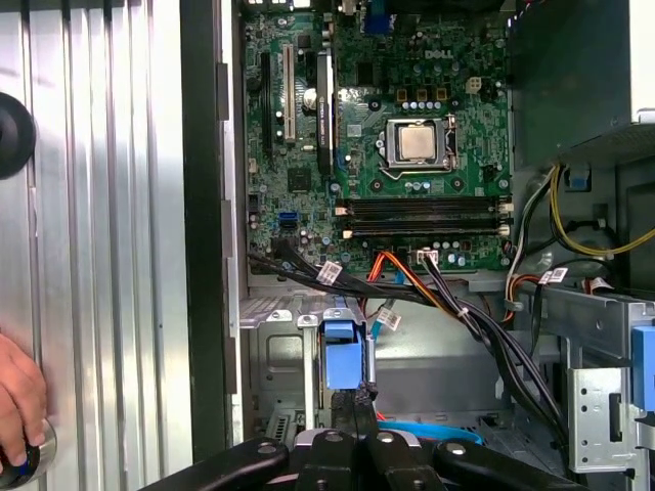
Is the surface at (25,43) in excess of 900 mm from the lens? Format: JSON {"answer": false}
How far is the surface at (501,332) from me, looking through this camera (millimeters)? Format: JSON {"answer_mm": 311}
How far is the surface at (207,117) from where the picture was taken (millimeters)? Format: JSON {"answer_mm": 217}
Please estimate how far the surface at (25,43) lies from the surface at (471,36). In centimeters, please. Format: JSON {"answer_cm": 42.7}
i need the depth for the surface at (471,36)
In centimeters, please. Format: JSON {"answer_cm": 37.3}
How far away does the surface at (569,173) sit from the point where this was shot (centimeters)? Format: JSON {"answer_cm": 38.3}
